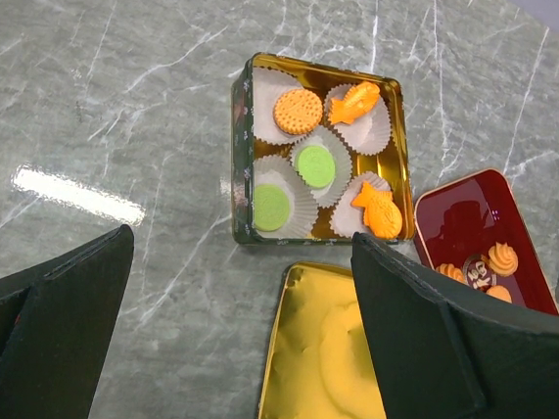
1. If this photo were rotated 360 degrees, which side would the red tray located at (x=469, y=214) be on, left or right?
Right
2. Which way should the red tray located at (x=469, y=214) slide to reach the farther side edge of the photo, left or right?
Left
